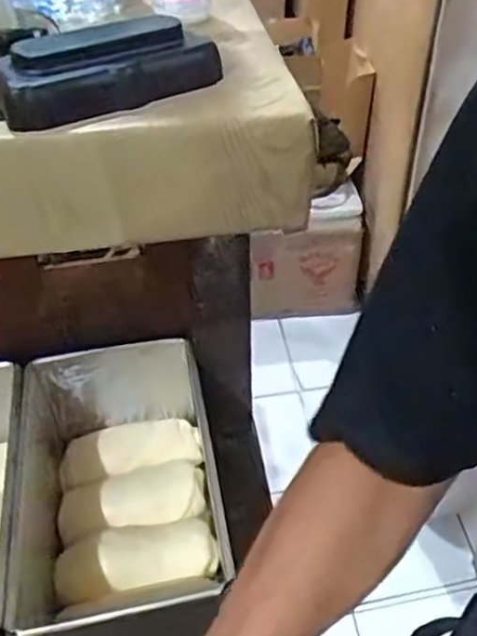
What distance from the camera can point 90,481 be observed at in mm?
656

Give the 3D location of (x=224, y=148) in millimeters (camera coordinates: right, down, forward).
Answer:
(-6, -82, 318)

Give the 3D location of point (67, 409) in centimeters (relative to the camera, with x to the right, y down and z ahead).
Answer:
(-16.5, 9.0, 67.2)

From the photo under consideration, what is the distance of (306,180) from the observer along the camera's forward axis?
333mm

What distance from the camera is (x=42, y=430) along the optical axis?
665 mm

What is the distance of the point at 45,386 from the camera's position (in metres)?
0.653

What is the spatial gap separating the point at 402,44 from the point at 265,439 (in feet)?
3.295

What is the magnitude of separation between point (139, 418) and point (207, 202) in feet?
1.346

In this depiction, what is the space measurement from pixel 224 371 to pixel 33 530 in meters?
0.216

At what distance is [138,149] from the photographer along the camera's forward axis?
0.313 meters

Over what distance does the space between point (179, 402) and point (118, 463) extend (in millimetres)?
85

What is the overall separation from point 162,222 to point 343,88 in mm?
1386

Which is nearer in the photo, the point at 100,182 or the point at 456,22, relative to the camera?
the point at 100,182

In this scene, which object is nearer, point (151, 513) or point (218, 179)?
point (218, 179)

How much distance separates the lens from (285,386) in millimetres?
1724

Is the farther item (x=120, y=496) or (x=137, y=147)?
(x=120, y=496)

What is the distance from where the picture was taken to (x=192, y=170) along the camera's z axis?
324mm

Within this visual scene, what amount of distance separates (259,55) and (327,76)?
129.8 centimetres

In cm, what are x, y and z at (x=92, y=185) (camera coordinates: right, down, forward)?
(-6.8, -6.3, 32.1)

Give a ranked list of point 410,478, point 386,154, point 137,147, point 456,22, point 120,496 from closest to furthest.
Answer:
point 137,147
point 410,478
point 120,496
point 456,22
point 386,154

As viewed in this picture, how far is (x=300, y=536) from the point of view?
0.389 m

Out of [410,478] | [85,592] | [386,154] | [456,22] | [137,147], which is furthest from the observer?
[386,154]

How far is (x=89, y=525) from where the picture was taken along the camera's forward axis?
62.1 centimetres
